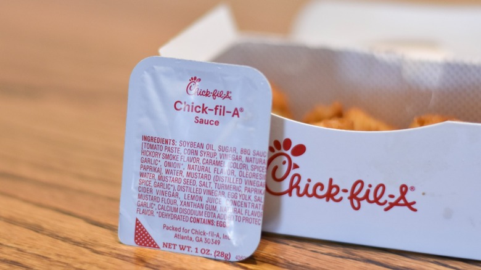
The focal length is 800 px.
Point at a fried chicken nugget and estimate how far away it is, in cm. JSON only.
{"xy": [430, 119], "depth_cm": 30.2}
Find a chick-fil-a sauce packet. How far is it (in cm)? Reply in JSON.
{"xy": [194, 158], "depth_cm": 28.1}
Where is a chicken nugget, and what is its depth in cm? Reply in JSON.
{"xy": [365, 121], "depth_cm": 32.2}
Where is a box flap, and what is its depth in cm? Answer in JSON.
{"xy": [203, 37], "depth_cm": 36.5}
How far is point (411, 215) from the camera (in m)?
0.285
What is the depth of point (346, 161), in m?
0.283
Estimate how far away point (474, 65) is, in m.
0.360
